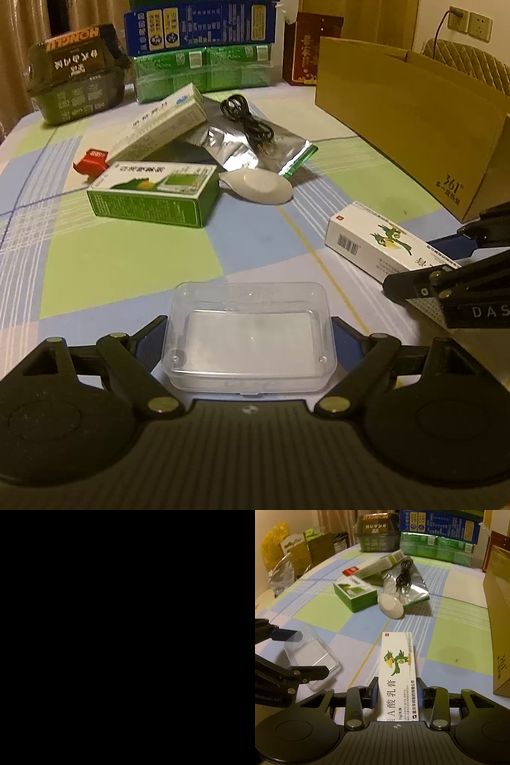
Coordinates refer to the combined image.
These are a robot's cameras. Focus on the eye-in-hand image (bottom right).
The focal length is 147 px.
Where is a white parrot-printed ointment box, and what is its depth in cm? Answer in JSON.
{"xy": [397, 674], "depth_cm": 13.6}
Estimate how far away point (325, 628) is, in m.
0.239
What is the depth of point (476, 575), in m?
0.393
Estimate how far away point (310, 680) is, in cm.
13.6
